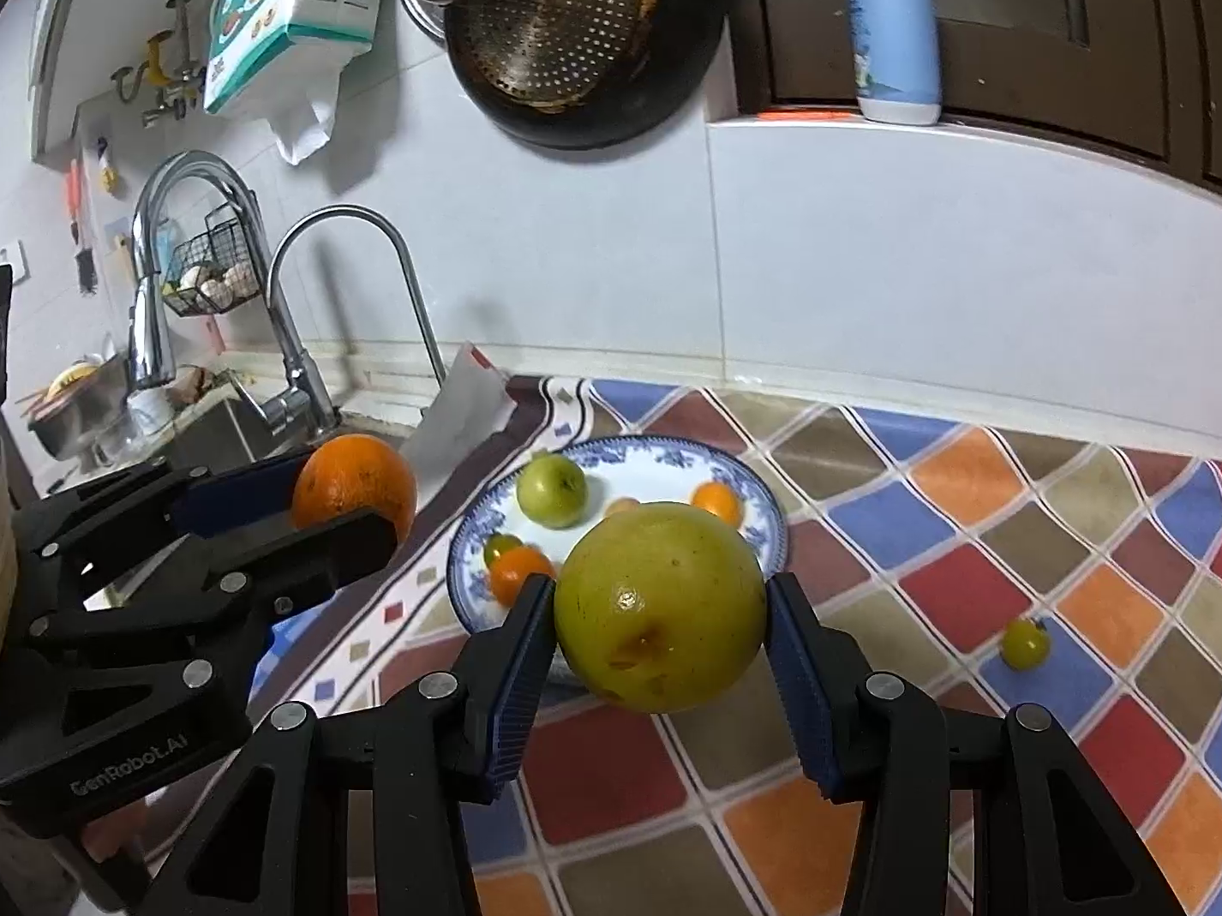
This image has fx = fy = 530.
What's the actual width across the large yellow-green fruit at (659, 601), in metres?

around 0.044 m

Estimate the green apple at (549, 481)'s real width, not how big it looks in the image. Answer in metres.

around 0.047 m

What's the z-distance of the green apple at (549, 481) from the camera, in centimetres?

around 33.9 cm

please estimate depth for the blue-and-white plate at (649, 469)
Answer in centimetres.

around 39.5 cm

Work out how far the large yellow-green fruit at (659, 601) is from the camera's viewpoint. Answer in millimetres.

around 97 mm

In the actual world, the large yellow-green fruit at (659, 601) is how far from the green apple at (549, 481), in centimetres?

around 25.3 cm

